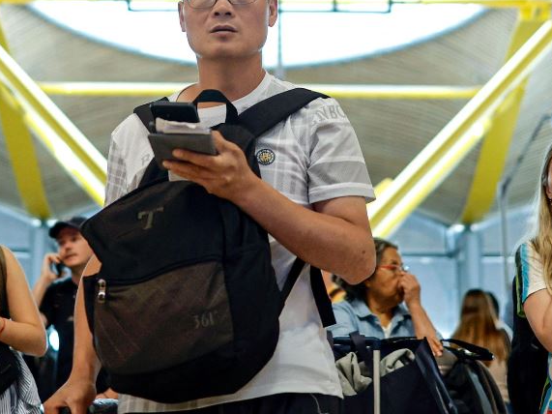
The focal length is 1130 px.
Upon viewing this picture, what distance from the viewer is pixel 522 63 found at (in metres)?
21.5

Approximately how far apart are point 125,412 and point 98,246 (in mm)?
341

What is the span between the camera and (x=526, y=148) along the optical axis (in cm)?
2789

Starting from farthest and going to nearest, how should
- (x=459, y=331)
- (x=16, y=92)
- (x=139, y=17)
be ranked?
(x=139, y=17), (x=16, y=92), (x=459, y=331)

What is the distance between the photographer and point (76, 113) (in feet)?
92.5

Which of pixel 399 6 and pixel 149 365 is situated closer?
pixel 149 365

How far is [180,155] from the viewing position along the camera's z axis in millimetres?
2032

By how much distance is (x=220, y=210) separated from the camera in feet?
6.98

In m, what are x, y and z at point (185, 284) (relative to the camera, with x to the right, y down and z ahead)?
(-0.17, 0.14, 2.08)

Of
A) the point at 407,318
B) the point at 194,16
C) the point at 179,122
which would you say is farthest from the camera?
the point at 407,318

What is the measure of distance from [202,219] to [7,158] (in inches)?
1087

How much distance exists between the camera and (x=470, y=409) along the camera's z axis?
594 cm

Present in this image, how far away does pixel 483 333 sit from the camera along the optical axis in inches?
354

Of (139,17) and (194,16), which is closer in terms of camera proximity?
(194,16)

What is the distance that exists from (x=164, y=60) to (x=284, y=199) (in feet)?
84.1

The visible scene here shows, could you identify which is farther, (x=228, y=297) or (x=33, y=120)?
(x=33, y=120)

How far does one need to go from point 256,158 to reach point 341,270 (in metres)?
0.28

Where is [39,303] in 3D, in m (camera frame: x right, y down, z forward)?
(-1.59, 0.65, 7.63)

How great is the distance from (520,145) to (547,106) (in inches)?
84.2

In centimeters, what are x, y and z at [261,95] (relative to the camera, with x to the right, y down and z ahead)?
(-3, -24, 245)

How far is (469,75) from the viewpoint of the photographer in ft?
87.5

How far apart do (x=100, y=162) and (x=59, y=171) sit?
33.4ft

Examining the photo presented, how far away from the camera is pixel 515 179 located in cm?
2957
